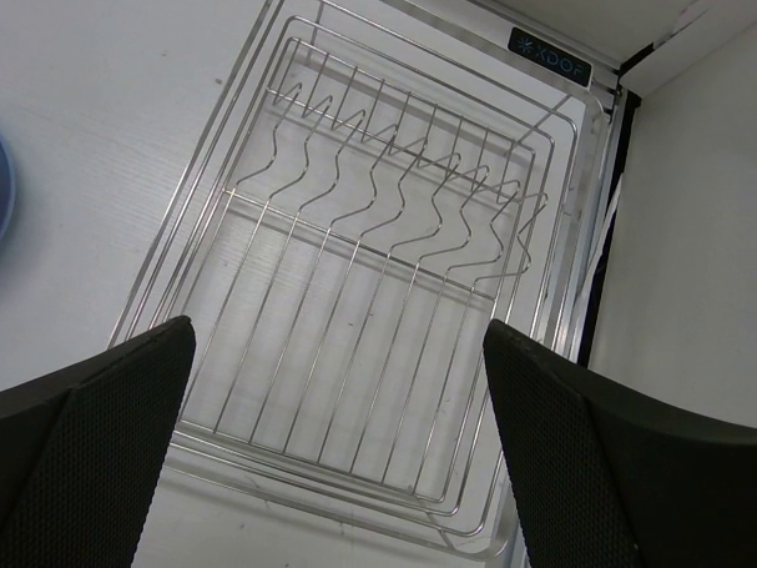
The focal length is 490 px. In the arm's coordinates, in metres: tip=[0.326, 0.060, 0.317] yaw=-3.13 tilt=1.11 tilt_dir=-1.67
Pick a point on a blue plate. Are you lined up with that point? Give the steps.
Blue plate: at (4, 186)
Spot straight below the gripper: (274, 361)
Error right in the picture ≈ -0.221 m
Error up in the picture ≈ 0.131 m
Picture right, in the arm's axes = (cos(yaw), sin(yaw)) = (cos(-3.13), sin(-3.13)) = (-1.000, -0.012)
Picture up, in the arm's axes = (-sin(yaw), cos(yaw)) = (0.012, -1.000)
Move = error right × picture right + error up × picture up = -0.221 × (-1.000, -0.012) + 0.131 × (0.012, -1.000) = (0.223, -0.128) m
Target = tip + move = (0.326, 0.060) + (0.223, -0.128) = (0.549, -0.068) m
Length of the move = √(0.223² + (-0.128)²) = 0.257 m
Lined up (within 0.02 m)? 0.257 ≥ 0.02, so no
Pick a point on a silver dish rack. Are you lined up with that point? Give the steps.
Silver dish rack: at (387, 184)
Spot straight below the gripper: (274, 361)
Error right in the picture ≈ 0.103 m
Error up in the picture ≈ 0.176 m
Picture right, in the arm's axes = (cos(yaw), sin(yaw)) = (cos(-3.13), sin(-3.13)) = (-1.000, -0.012)
Picture up, in the arm's axes = (-sin(yaw), cos(yaw)) = (0.012, -1.000)
Move = error right × picture right + error up × picture up = 0.103 × (-1.000, -0.012) + 0.176 × (0.012, -1.000) = (-0.101, -0.177) m
Target = tip + move = (0.326, 0.060) + (-0.101, -0.177) = (0.225, -0.117) m
Length of the move = √((-0.101)² + (-0.177)²) = 0.204 m
Lined up (within 0.02 m)? 0.204 ≥ 0.02, so no
